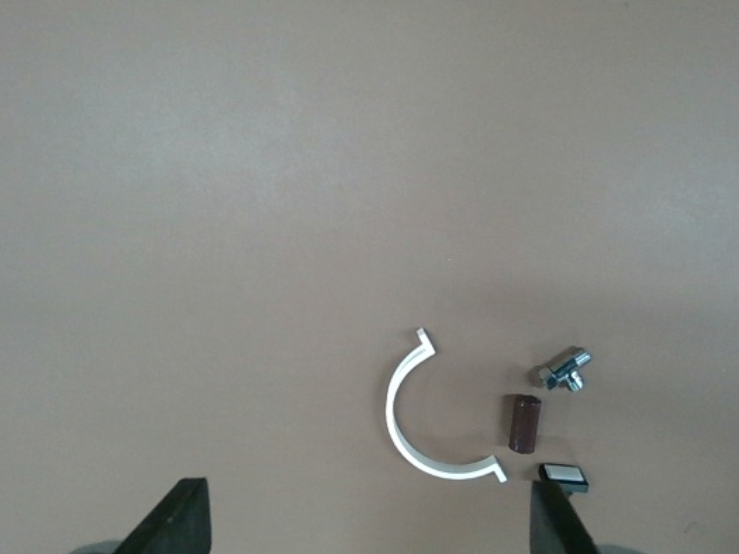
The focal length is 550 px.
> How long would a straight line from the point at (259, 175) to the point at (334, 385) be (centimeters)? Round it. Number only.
25
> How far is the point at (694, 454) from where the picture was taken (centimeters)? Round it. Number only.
61
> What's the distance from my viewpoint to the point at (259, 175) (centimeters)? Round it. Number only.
60
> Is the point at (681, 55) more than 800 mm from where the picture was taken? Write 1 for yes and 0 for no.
0
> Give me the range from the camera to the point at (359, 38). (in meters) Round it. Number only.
0.58
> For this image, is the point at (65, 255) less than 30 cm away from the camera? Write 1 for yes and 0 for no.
0
